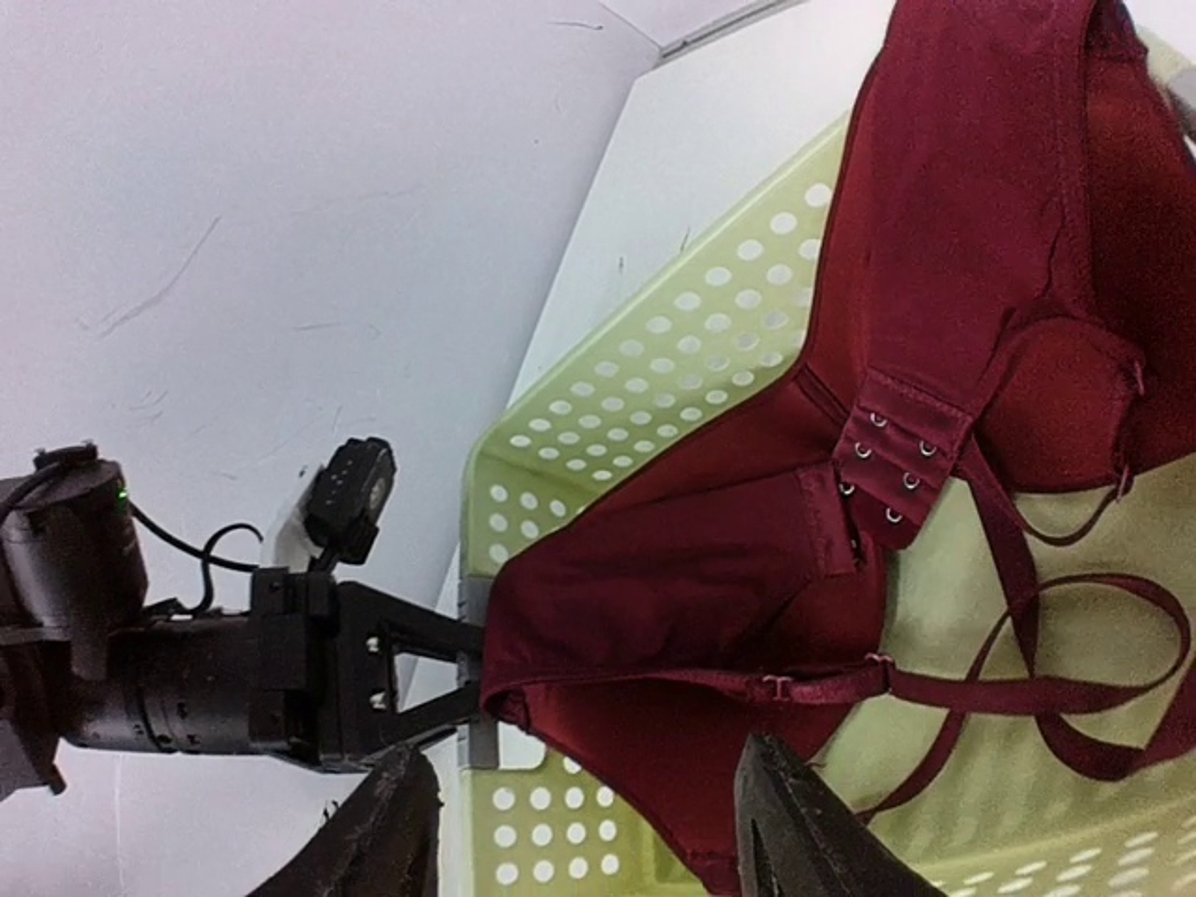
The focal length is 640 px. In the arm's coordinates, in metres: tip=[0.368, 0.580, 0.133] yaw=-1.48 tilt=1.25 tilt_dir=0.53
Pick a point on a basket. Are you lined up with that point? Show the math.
Basket: pixel (1006, 823)
Where the gripper would land if it went straight down: (937, 757)
Offset right in the image ~ 0.020 m
Offset up in the image ~ -0.026 m
Image right, in the arm's axes = (cos(yaw), sin(yaw)) = (cos(-1.48), sin(-1.48)) = (0.091, -0.996)
Image up, in the arm's axes = (-sin(yaw), cos(yaw)) = (0.996, 0.091)
Move = offset right * image right + offset up * image up = 0.020 * (0.091, -0.996) + (-0.026) * (0.996, 0.091) = (-0.024, -0.022) m
Goal = tip + move = (0.368, 0.580) + (-0.024, -0.022) = (0.344, 0.558) m
Distance to move = sqrt((-0.024)**2 + (-0.022)**2) = 0.033 m
Lined up (within 0.02 m)? 0.033 >= 0.02, so no
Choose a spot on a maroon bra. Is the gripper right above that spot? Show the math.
Maroon bra: pixel (1002, 341)
Where the gripper would land if it went straight down: (937, 757)
Offset right in the image ~ 0.067 m
Offset up in the image ~ 0.098 m
Image right, in the arm's axes = (cos(yaw), sin(yaw)) = (cos(-1.48), sin(-1.48)) = (0.091, -0.996)
Image up, in the arm's axes = (-sin(yaw), cos(yaw)) = (0.996, 0.091)
Move = offset right * image right + offset up * image up = 0.067 * (0.091, -0.996) + 0.098 * (0.996, 0.091) = (0.104, -0.058) m
Goal = tip + move = (0.368, 0.580) + (0.104, -0.058) = (0.472, 0.522) m
Distance to move = sqrt(0.104**2 + (-0.058)**2) = 0.119 m
Lined up (within 0.02 m)? 0.119 >= 0.02, so no
